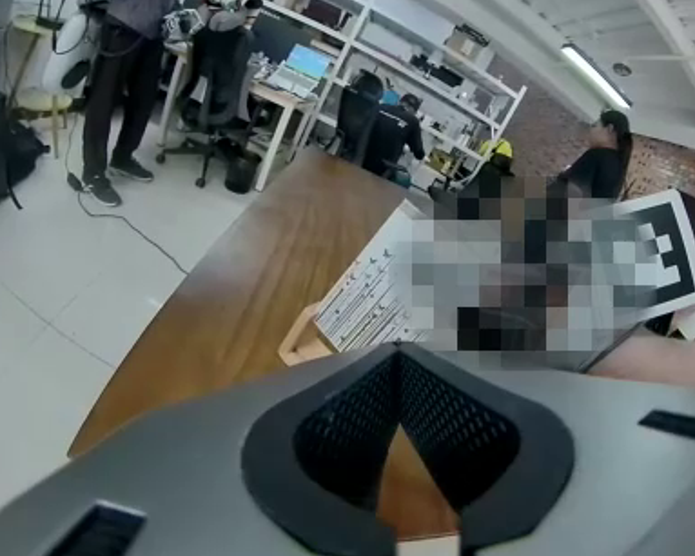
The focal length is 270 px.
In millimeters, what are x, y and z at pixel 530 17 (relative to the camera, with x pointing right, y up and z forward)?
(1993, 2815, 1693)

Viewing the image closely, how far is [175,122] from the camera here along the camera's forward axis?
1953 mm

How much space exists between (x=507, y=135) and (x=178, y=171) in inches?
212.41

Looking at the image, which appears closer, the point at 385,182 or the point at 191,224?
the point at 385,182

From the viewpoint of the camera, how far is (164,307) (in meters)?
0.258

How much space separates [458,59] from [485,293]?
9.853 ft

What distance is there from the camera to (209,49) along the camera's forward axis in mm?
1178

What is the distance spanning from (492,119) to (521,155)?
2157 mm

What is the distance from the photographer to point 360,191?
74.4cm

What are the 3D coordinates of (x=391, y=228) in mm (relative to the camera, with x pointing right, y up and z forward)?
(36, 41, 225)

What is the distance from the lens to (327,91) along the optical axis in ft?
7.515

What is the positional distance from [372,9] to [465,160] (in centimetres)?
214.0

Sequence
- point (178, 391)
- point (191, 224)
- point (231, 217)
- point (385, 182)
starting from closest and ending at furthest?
point (178, 391), point (385, 182), point (191, 224), point (231, 217)

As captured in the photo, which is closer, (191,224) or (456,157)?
(191,224)

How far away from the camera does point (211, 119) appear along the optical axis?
1.452 meters

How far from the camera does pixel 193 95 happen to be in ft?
4.496

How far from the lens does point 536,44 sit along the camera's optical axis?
208.2 centimetres

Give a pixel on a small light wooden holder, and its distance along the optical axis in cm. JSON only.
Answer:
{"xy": [302, 337], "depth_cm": 27.6}
